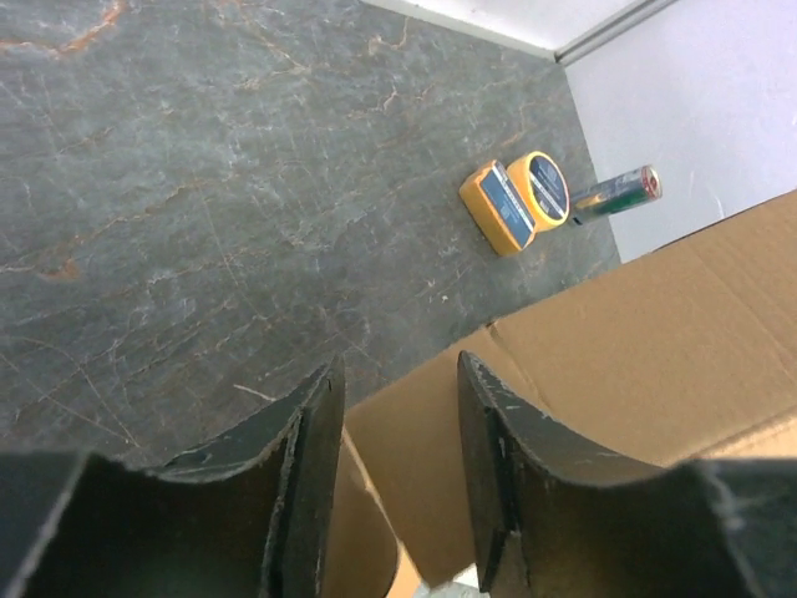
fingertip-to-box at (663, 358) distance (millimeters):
76
